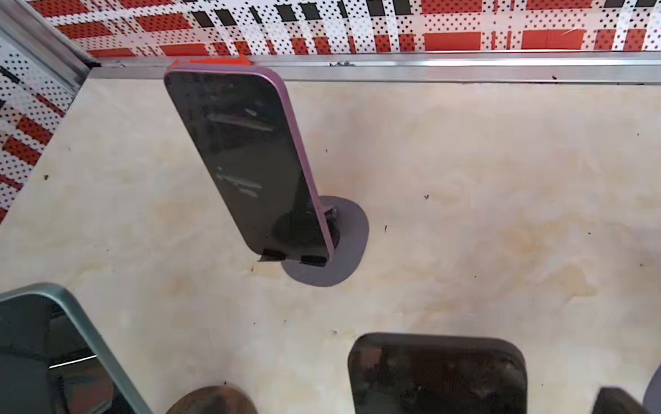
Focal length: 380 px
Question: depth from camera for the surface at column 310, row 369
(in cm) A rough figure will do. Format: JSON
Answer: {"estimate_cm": 32}

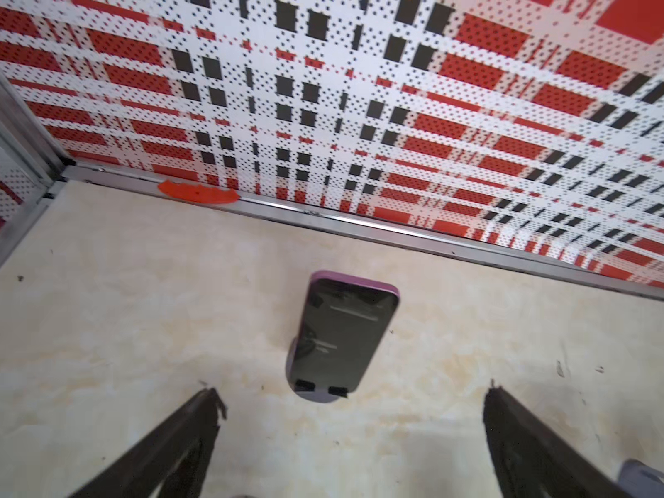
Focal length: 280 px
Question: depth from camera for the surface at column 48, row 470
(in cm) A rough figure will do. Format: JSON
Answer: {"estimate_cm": 27}

